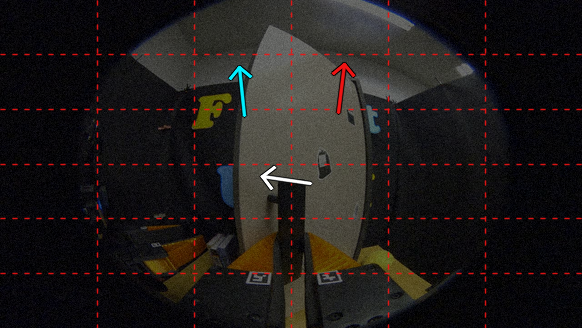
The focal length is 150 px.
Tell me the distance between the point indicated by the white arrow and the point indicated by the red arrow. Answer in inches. That's roughly 58.8 in.
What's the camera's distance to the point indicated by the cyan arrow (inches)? 33.3 in.
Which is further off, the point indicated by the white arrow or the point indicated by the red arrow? The point indicated by the red arrow sits farther back.
